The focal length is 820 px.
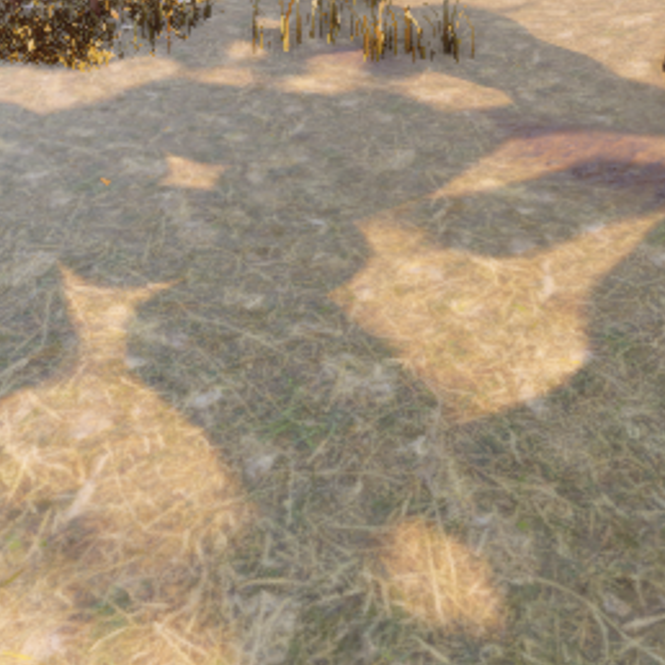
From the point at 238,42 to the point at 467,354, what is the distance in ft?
31.7

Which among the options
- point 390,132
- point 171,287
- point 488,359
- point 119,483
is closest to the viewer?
point 119,483

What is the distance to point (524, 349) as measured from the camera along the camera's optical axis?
26.1 feet

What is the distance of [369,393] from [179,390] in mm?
1677

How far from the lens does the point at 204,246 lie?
929 centimetres

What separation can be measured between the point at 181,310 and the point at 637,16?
38.0ft

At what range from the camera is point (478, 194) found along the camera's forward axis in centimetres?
1027

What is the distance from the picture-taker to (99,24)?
607 inches

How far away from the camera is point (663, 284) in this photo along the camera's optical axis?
8.60 m

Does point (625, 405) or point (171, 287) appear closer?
point (625, 405)

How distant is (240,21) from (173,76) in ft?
10.2

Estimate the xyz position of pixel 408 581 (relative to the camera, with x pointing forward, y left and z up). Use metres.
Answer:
(6.05, -0.52, -1.63)

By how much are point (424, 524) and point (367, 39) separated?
10.5 m

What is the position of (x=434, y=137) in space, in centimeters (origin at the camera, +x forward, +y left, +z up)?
(1168, -148, 288)

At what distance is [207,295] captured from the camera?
8572 millimetres

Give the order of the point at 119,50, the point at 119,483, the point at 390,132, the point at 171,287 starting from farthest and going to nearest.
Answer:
the point at 119,50, the point at 390,132, the point at 171,287, the point at 119,483

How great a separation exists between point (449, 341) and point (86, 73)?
8.95 meters

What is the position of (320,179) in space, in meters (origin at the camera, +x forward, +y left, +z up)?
(10.61, 0.15, 2.05)

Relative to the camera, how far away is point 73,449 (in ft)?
22.8

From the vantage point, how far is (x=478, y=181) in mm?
10547

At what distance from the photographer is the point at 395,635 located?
18.9 ft

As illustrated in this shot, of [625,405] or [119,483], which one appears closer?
[119,483]

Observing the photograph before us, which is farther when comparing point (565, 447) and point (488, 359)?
point (488, 359)
